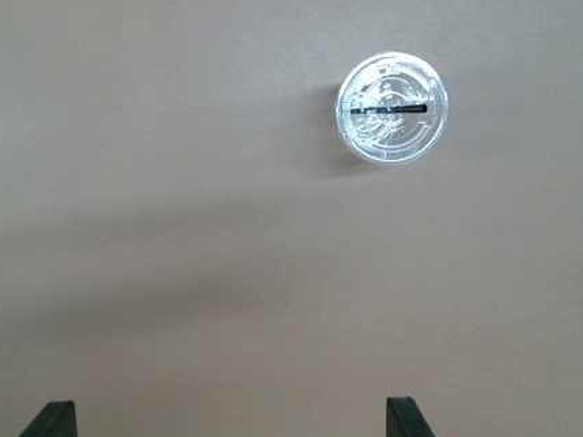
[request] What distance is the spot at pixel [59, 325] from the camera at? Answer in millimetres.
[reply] 639 millimetres
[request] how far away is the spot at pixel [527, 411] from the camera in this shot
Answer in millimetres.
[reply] 676 millimetres
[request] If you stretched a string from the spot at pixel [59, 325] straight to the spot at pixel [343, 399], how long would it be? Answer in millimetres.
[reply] 367 millimetres
